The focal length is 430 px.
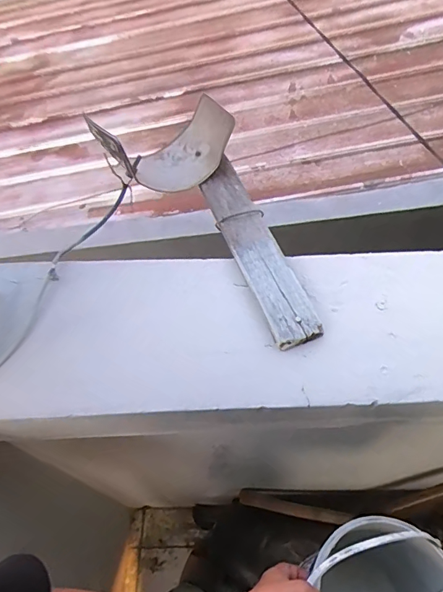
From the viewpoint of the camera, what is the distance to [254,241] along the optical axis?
60.0 cm

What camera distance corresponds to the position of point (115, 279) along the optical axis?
0.574 m

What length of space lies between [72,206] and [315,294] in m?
2.145

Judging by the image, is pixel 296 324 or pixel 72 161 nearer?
pixel 296 324

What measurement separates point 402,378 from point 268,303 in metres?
0.185

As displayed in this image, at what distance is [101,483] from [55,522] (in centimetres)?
12.5

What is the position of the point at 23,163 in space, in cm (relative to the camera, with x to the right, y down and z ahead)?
(-111.4, -74.1, 268.2)

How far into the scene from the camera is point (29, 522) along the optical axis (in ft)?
3.042

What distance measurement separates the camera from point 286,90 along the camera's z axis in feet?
8.521

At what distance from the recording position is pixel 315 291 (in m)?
0.559

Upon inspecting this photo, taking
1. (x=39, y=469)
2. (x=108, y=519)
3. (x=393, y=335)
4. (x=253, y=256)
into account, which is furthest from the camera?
(x=108, y=519)

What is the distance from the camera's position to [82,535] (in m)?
1.037

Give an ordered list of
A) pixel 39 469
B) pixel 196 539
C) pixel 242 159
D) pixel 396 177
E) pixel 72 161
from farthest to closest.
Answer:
pixel 72 161 → pixel 242 159 → pixel 396 177 → pixel 196 539 → pixel 39 469

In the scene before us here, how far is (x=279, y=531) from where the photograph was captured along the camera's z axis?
111.0 centimetres

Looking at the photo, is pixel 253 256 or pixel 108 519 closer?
pixel 253 256

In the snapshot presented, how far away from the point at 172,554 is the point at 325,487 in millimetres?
498

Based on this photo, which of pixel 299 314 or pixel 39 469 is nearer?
pixel 299 314

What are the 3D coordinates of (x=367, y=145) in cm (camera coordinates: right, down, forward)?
(73.8, -74.7, 220.9)

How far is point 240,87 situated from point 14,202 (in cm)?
146.2

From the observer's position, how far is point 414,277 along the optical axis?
1.840 ft

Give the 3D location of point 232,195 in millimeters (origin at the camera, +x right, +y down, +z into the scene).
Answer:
(18, -146, 665)

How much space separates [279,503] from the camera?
111.7cm

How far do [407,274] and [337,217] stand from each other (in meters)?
1.238
